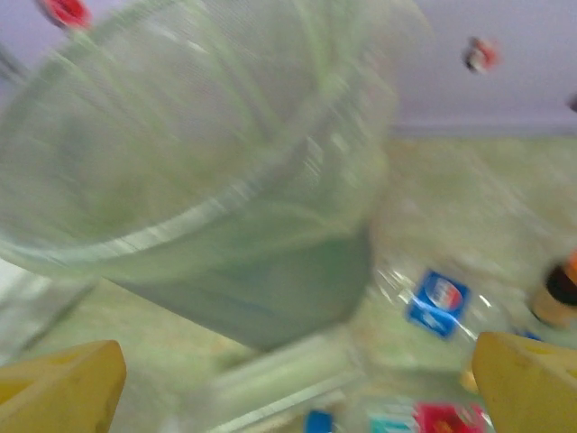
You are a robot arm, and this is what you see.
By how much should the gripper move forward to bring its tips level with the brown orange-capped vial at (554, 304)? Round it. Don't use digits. Seven inches
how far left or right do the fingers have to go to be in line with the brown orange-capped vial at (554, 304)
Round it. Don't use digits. Right by nine inches
